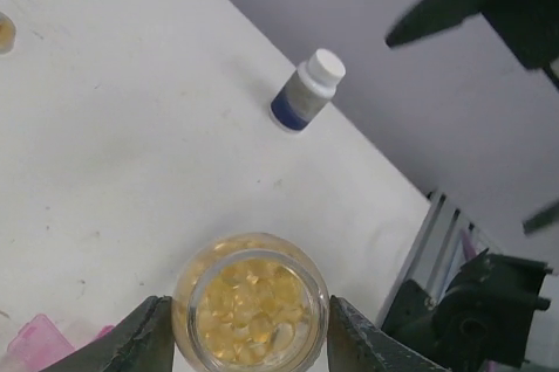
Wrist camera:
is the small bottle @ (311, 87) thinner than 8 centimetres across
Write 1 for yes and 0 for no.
1
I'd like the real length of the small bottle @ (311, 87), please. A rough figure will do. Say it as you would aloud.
Nine centimetres.
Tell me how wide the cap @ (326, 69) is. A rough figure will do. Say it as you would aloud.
Four centimetres.
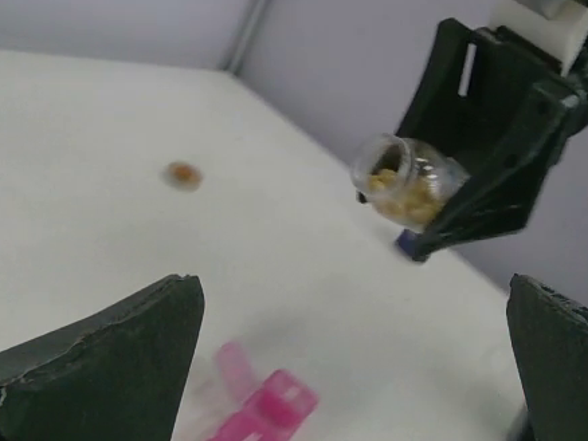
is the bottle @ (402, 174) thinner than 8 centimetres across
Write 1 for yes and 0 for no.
1
